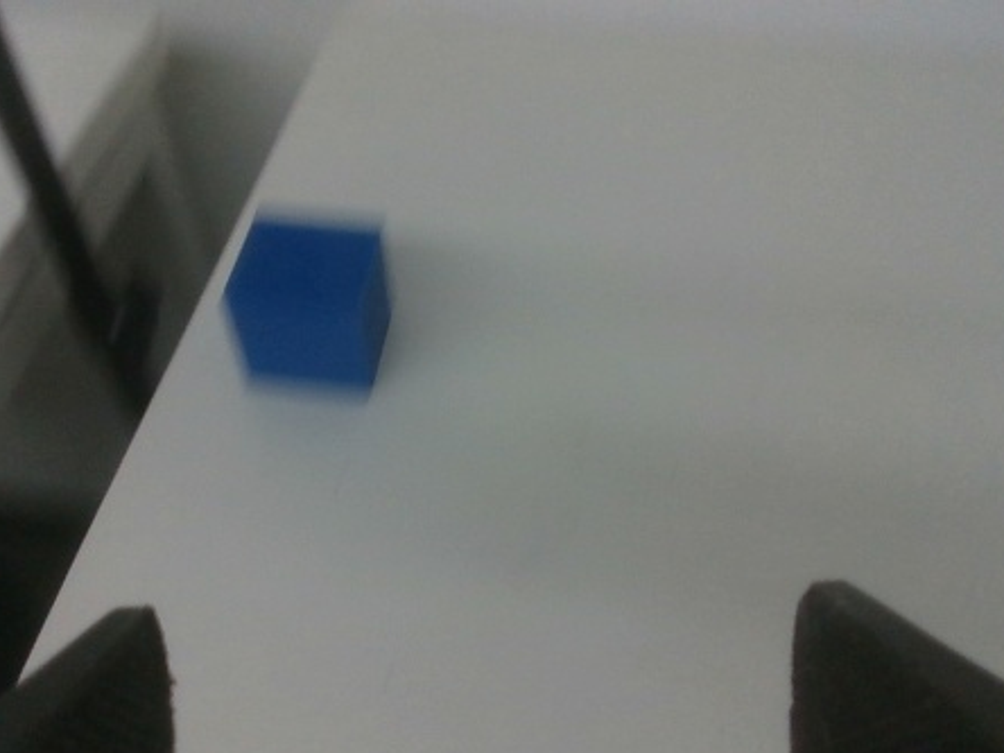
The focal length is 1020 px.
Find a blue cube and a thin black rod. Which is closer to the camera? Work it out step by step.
Blue cube: pixel (310, 304), depth: about 36.8 cm
Thin black rod: pixel (32, 157), depth: about 44.7 cm
Depths: 36.8 < 44.7
Closer: blue cube
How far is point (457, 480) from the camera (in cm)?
38.1
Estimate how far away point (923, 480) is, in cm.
37.2
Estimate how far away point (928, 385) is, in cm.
40.0
